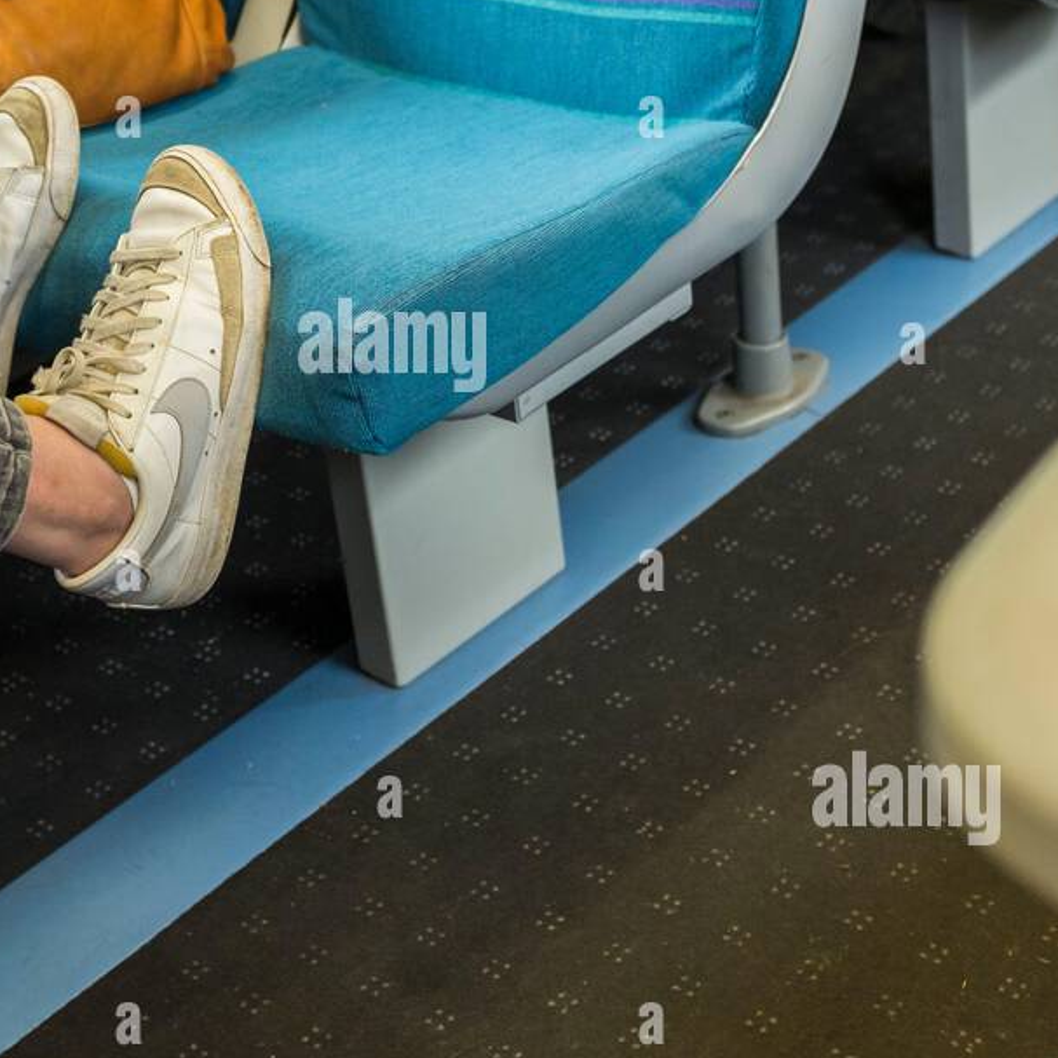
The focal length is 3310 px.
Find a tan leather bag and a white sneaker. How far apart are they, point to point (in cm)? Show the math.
Tan leather bag: pixel (58, 30), depth ≈ 207.5 cm
White sneaker: pixel (171, 377), depth ≈ 184.4 cm
Gap in the image plane ≈ 23.7 cm
Depth gap = 207.5 − 184.4 = 23.1 cm
Straight-line distance = √(gap in the image plane² + depth gap²) = √(23.7² + 23.1²) = 33.1 cm
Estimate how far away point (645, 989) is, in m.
1.80
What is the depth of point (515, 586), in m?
2.12
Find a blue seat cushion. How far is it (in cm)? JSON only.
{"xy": [398, 225], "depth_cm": 188.5}
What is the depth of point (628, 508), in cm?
222.5
